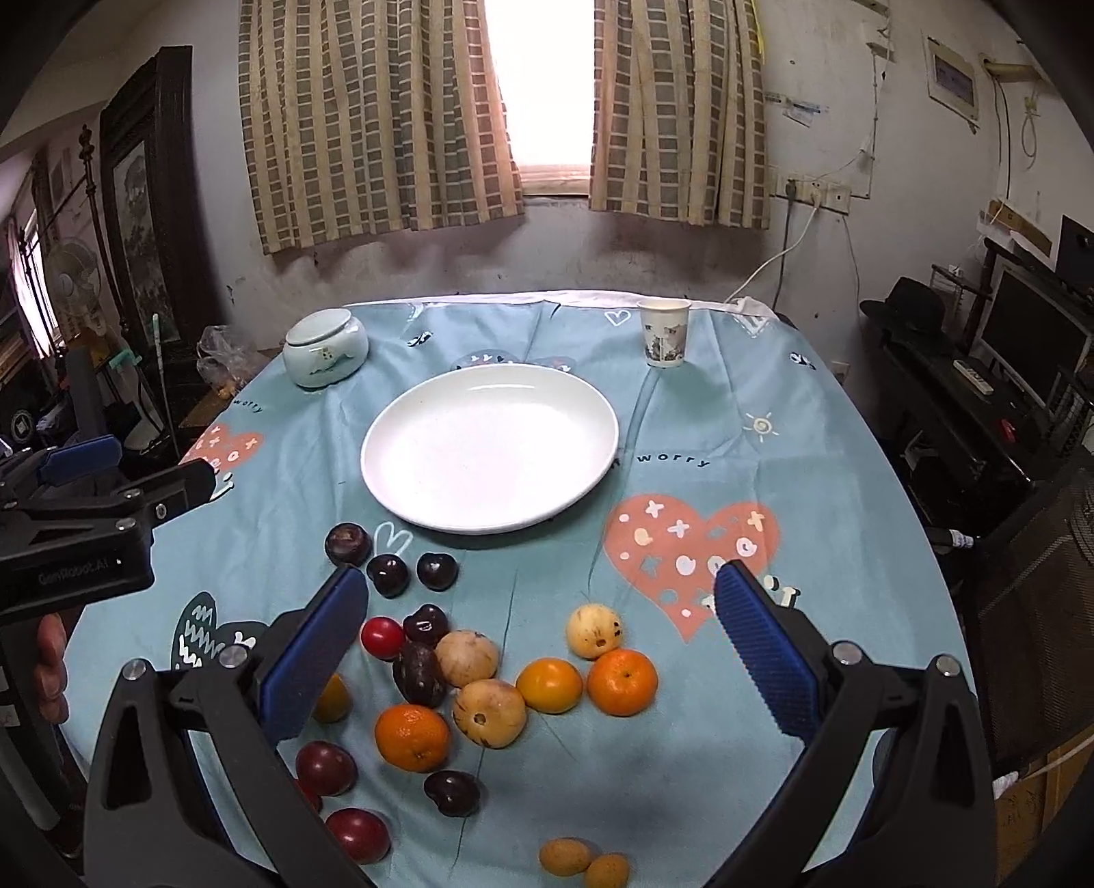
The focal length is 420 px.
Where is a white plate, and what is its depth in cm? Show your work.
Location: (383, 472)
Edge pixels: (360, 465), (618, 433)
Apparent size = √((618 − 360)² + (465 − 433)²) = 260 px
Real size ≈ 25.1 cm
Depth = focal length × real size ÷ apparent size = 420 × 25.1 ÷ 260 = 40.5 cm
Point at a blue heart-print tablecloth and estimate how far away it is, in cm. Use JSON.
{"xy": [753, 424], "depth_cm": 42.8}
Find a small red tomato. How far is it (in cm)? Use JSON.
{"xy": [381, 637], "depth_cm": 25.9}
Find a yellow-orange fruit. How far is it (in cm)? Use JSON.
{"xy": [549, 685], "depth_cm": 22.4}
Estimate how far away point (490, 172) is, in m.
0.92
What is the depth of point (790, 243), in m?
0.95
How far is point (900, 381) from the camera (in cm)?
110.8
